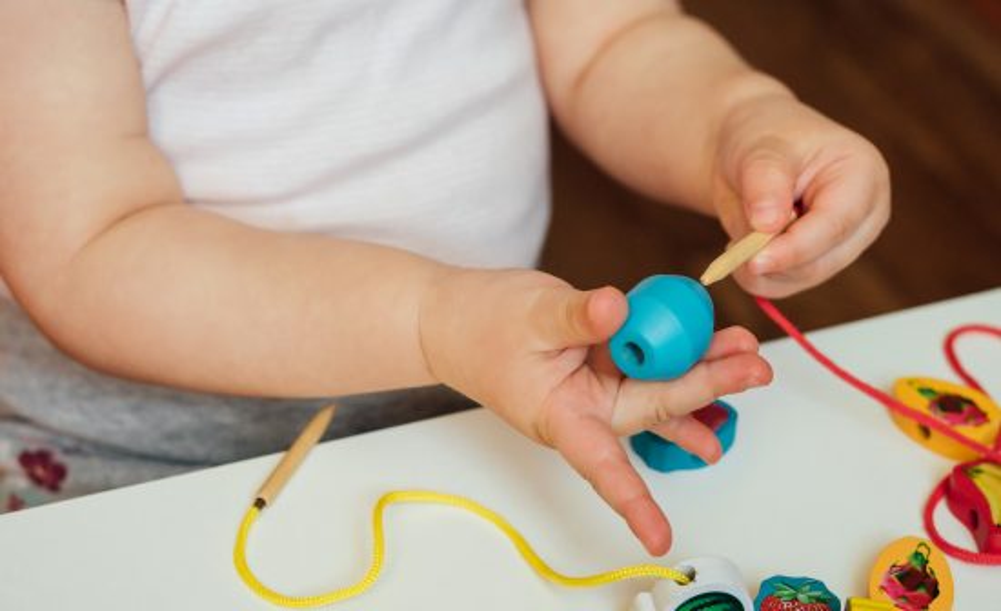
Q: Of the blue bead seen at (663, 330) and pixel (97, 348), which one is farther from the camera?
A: It's pixel (97, 348).
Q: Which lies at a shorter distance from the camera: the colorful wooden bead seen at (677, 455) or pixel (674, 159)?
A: It looks like the colorful wooden bead seen at (677, 455) is nearer.
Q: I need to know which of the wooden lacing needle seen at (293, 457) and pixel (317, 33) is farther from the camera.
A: Farther: pixel (317, 33)
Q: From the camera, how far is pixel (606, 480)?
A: The depth is 42.5 cm.
